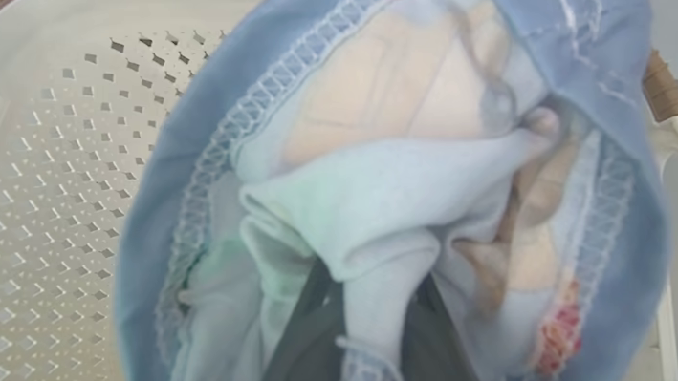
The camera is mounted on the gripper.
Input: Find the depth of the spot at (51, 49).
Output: Estimated at 19.9 centimetres.
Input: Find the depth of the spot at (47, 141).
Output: Estimated at 22.0 centimetres.
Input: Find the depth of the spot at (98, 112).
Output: Estimated at 23.9 centimetres.
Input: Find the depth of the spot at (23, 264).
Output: Estimated at 21.5 centimetres.
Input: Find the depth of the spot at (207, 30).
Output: Estimated at 21.2 centimetres.
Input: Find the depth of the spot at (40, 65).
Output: Estimated at 20.1 centimetres.
